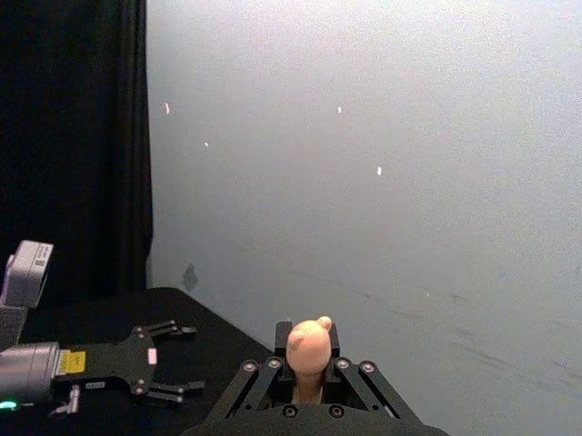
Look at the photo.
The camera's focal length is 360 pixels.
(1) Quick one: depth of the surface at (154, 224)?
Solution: 989 mm
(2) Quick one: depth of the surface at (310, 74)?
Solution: 566 mm
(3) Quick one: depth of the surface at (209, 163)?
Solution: 780 mm
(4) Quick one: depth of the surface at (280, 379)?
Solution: 131 mm
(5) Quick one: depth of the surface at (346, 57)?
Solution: 517 mm
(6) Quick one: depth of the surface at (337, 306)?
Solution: 566 mm
